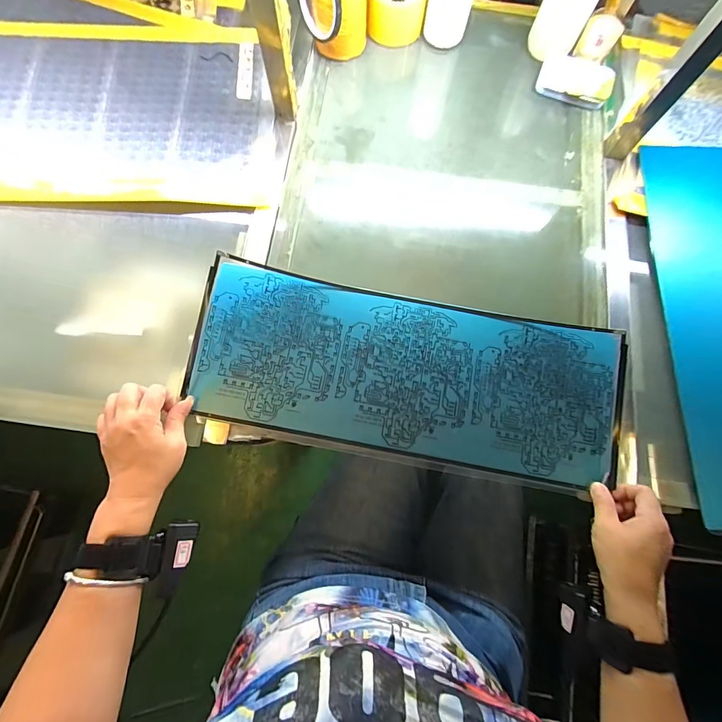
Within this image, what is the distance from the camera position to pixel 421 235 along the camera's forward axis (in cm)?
51.8

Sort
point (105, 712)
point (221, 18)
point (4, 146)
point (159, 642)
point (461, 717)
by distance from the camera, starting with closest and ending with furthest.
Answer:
1. point (461, 717)
2. point (105, 712)
3. point (4, 146)
4. point (221, 18)
5. point (159, 642)

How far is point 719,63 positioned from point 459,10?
1.357ft

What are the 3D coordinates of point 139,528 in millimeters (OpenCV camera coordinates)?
(-218, 164, 358)

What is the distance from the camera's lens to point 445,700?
218 millimetres

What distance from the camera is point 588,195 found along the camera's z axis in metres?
0.535

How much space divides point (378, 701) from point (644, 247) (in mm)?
616

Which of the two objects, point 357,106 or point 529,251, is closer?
point 529,251

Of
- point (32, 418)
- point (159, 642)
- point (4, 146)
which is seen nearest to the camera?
point (32, 418)

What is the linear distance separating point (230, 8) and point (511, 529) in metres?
0.944

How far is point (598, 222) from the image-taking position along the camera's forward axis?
52.0 cm

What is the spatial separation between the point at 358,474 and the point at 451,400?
192 mm

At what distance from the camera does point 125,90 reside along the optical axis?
0.541 meters

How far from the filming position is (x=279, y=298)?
480mm

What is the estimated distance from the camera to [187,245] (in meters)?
0.506

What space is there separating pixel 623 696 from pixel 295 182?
699 millimetres

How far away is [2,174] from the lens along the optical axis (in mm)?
517

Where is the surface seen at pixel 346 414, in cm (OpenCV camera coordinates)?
(-1.8, 6.8, 45.9)

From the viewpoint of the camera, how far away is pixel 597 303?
1.625 ft

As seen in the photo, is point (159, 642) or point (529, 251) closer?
point (529, 251)

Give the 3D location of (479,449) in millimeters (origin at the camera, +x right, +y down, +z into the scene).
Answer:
(150, 112, 461)

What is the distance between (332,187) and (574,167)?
36.0cm

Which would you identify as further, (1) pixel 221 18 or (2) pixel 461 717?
(1) pixel 221 18
